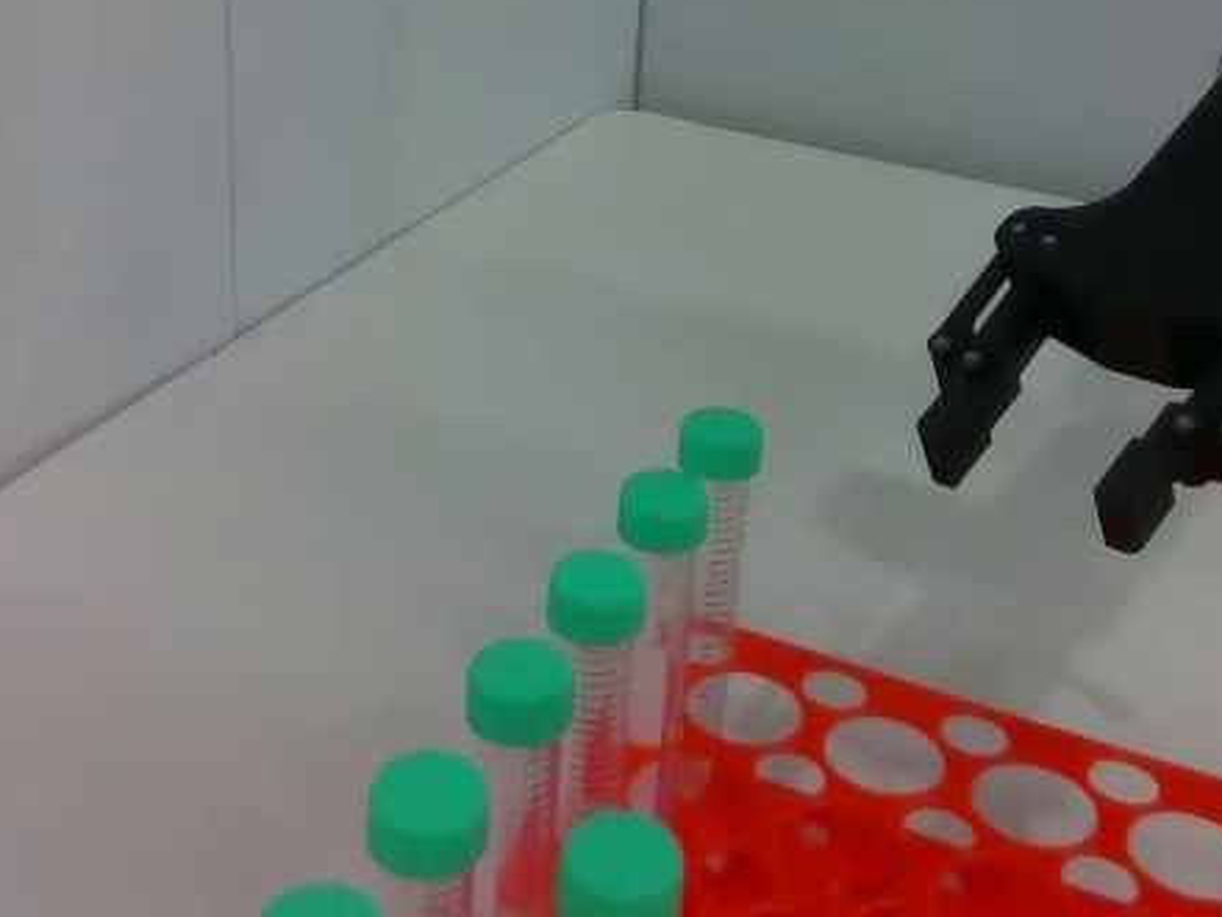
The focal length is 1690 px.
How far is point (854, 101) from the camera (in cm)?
95.4
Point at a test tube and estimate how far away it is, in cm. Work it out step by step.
Pixel: (429, 793)
Edges: (367, 833), (487, 833)
Apparent size = 487 - 367 = 120 px
Physical size ≈ 2.0 cm
Distance = focal length × physical size / apparent size = 1690 × 2.0 / 120 = 28.2 cm
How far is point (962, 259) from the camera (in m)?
0.828
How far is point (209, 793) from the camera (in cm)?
44.8
